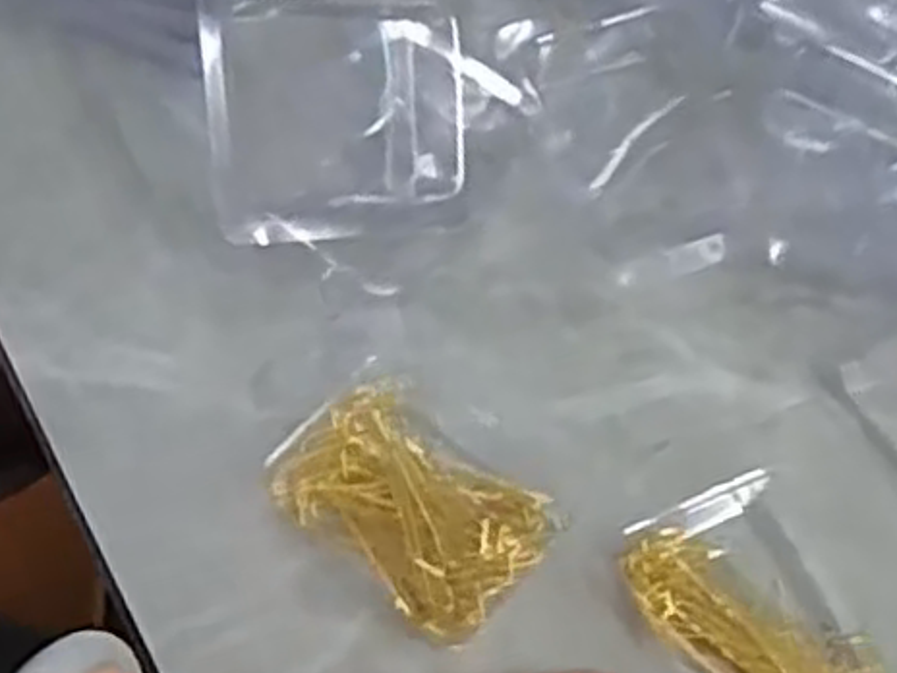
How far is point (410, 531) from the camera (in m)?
0.35
